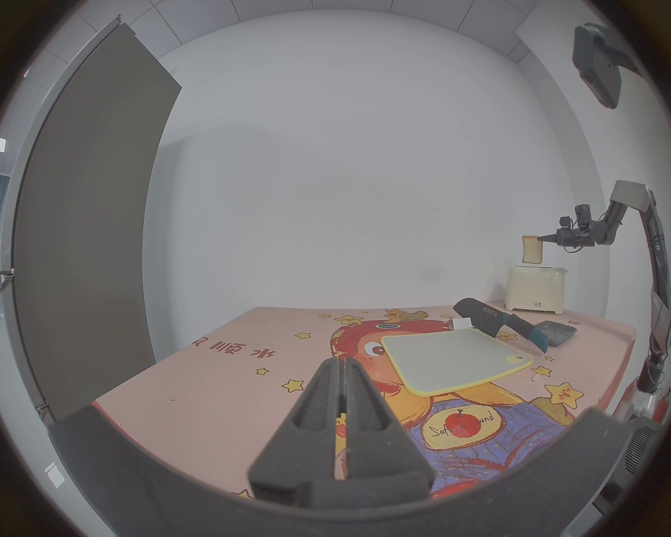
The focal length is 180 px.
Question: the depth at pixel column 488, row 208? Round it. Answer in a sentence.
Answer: Seen from the camera, pixel column 488, row 208 lies at a depth of 0.63 meters.

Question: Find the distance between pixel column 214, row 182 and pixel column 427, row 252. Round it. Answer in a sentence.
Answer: The distance separating pixel column 214, row 182 and pixel column 427, row 252 is roughly 0.90 meters.

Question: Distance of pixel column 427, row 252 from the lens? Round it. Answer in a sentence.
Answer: In camera coordinates, pixel column 427, row 252 has a depth of 0.64 meters.

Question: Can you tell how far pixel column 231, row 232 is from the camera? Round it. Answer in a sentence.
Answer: From the viewpoint of this photo, pixel column 231, row 232 is 0.63 meters away.

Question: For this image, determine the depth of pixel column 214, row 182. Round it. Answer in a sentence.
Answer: Relative to the camera, pixel column 214, row 182 sits at a depth of 0.62 meters.

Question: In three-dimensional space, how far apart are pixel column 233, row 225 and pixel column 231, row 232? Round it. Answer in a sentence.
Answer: The direct distance between pixel column 233, row 225 and pixel column 231, row 232 works out to 0.03 meters.

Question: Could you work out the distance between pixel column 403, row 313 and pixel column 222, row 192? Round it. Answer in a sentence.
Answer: Going straight from pixel column 403, row 313 to pixel column 222, row 192 covers 0.82 meters.

